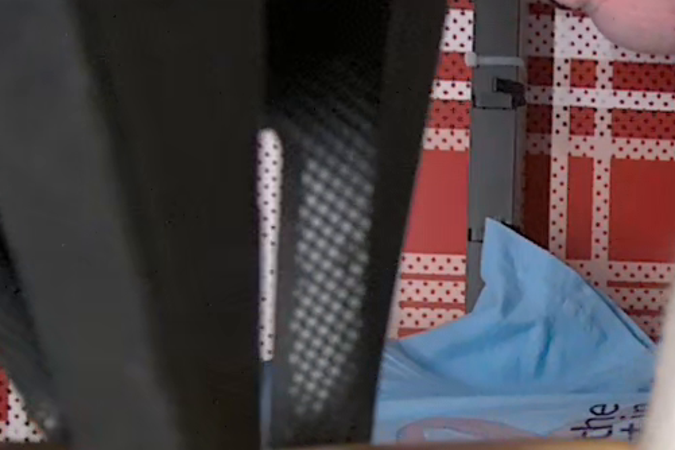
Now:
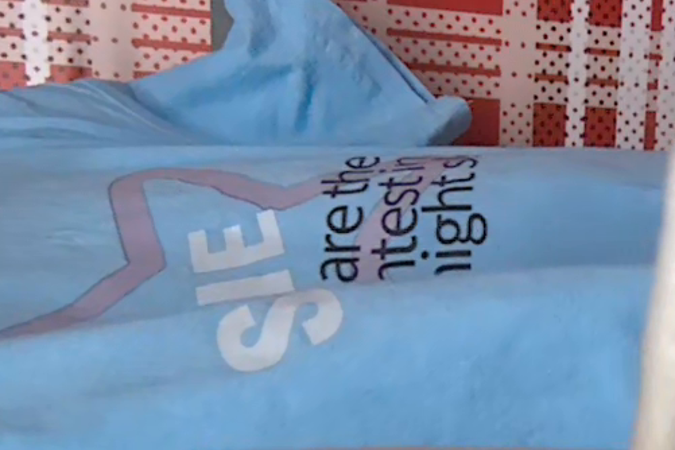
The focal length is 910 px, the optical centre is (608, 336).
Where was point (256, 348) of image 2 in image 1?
out of view
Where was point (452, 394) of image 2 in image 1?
out of view
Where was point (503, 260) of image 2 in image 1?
out of view
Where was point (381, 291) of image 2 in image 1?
out of view
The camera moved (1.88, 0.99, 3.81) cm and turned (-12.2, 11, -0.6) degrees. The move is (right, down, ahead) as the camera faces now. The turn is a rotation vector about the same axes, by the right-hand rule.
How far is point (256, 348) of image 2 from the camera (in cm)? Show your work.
Same point in image 1: out of view, so can't triangulate
Depth ~ 24.0 cm
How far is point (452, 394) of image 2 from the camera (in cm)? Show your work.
Same point in image 1: out of view, so can't triangulate
Depth ~ 24.1 cm
